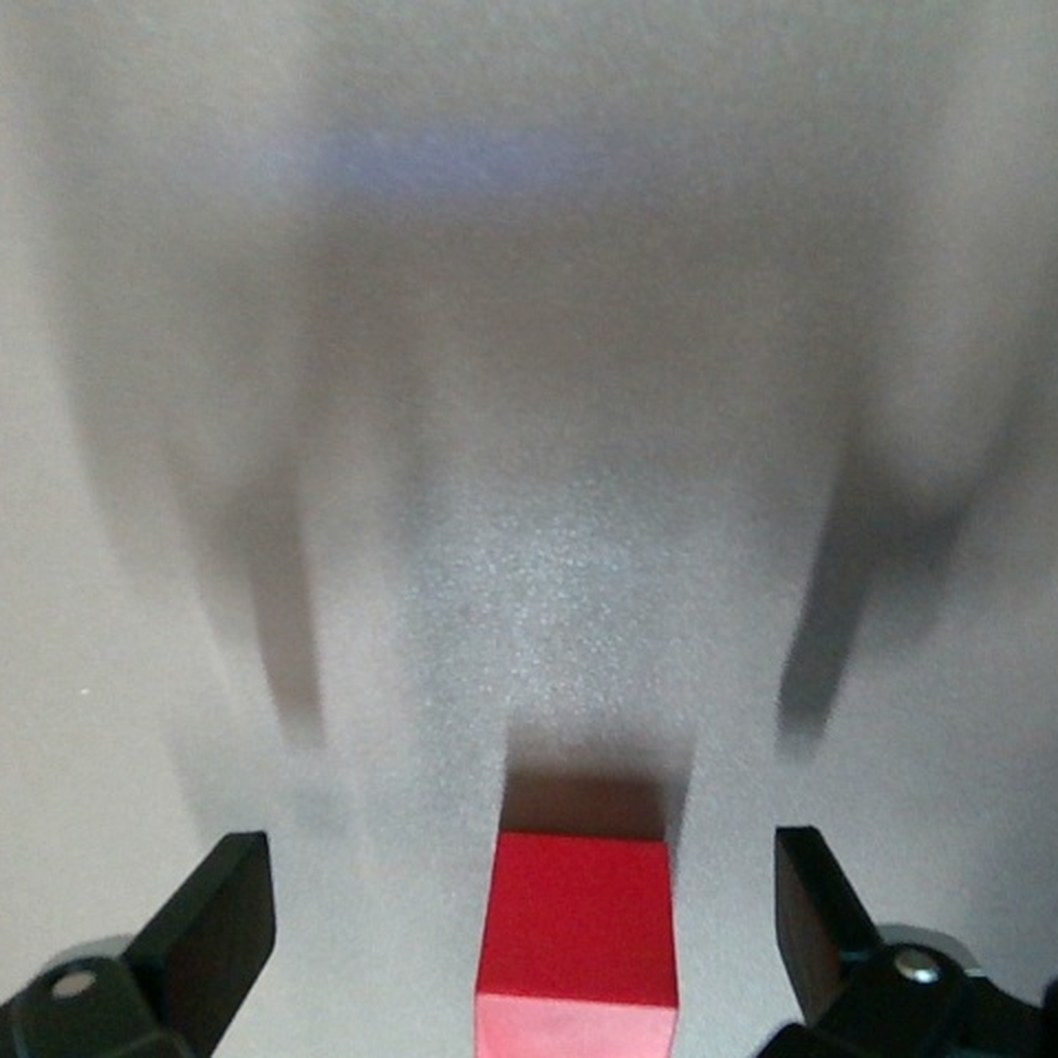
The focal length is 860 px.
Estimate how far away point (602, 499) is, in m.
0.136
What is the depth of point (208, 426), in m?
0.131
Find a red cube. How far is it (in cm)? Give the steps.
Position in the image: (578, 975)
Opposite edges: (483, 945), (673, 945)
Span in the image = 673 - 483 = 190 px
Physical span ≈ 3.3 cm
Distance = focal length × physical span / span in the image = 860 × 3.3 / 190 = 14.9 cm
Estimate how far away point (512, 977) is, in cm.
14.2
